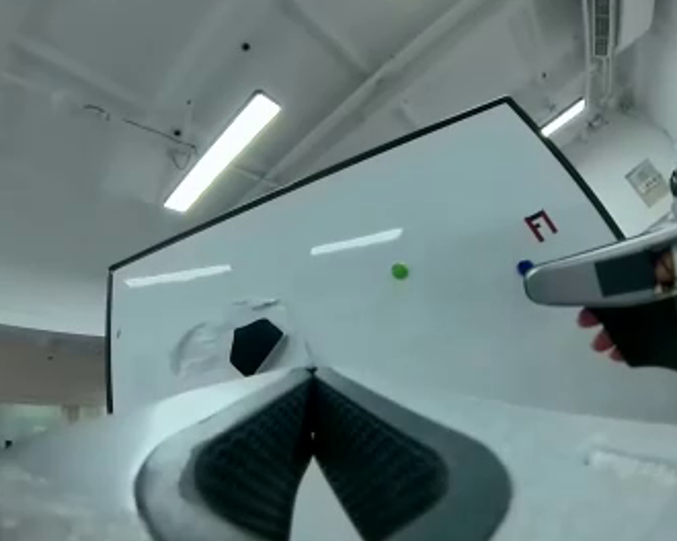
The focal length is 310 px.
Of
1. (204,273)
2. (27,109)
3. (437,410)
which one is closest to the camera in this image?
(437,410)

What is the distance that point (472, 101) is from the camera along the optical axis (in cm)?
301.1

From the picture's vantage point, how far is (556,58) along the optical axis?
8.826 ft

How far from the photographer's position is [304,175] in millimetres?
3191

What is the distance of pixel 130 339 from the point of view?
27.20 inches

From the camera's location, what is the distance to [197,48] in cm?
182.2

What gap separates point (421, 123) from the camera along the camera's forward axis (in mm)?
3104

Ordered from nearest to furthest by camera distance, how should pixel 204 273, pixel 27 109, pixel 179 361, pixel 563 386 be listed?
pixel 563 386, pixel 179 361, pixel 204 273, pixel 27 109

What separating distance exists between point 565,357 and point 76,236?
3.81 m

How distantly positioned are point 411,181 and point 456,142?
0.15 m

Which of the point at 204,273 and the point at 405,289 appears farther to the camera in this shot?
the point at 204,273

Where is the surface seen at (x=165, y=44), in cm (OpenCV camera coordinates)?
(-131.9, -170.8, 172.8)

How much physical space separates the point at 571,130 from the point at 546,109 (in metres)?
0.56

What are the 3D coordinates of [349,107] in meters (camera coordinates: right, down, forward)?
(0.130, -1.466, 2.545)

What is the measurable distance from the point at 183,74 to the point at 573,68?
4402 millimetres

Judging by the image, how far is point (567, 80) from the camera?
301.4cm

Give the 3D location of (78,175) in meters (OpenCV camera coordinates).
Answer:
(-2.575, -0.852, 2.341)

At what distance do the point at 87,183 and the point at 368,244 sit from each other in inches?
129.12

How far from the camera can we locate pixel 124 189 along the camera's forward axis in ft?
8.86

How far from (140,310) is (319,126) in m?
2.44

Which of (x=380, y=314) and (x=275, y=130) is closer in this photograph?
(x=380, y=314)

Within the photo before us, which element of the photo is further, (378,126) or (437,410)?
(378,126)

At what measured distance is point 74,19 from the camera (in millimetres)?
1268
